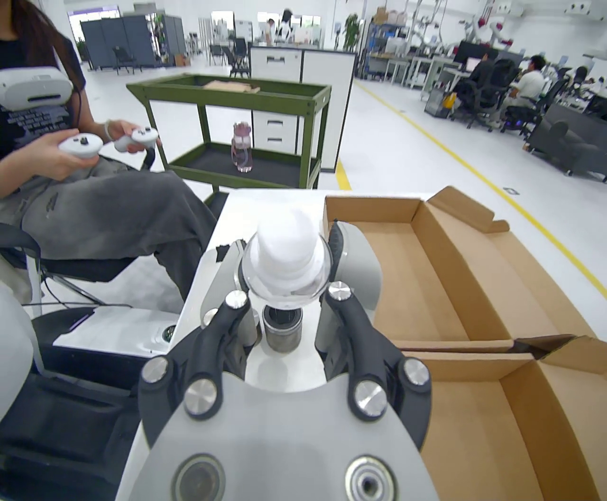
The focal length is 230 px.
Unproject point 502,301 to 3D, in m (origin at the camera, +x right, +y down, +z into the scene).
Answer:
(0.305, 0.088, 0.311)

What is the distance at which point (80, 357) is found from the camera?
0.532 metres

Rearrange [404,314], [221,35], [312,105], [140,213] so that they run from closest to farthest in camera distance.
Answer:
[404,314] < [140,213] < [312,105] < [221,35]

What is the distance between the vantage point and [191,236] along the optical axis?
0.595 metres

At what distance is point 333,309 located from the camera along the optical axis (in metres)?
0.084

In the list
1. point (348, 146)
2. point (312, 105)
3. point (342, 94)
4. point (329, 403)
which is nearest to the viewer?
point (329, 403)

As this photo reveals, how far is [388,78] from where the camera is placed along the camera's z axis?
563.3cm

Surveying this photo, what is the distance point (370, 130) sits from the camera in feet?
9.849

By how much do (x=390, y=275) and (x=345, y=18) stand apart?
721.3cm

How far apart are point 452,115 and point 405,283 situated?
4.562m

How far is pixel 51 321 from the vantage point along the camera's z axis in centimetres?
57.0

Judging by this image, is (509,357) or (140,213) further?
(140,213)

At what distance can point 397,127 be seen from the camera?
10.371 feet

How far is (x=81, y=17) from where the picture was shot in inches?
177.27

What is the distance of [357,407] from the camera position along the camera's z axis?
5.4 centimetres

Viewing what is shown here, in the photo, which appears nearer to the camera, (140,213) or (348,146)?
(140,213)

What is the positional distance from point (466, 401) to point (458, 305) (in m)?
0.140

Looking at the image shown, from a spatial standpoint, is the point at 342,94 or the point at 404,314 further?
the point at 342,94

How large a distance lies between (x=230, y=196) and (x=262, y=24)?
687.4 cm

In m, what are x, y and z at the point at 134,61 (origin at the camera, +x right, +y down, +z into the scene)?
(-3.746, -4.213, 4.990)

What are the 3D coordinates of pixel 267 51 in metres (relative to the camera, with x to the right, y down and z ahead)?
(-0.202, -1.400, 1.610)

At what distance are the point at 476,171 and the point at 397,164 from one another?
2.737 ft

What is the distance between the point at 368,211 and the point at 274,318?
33.6cm
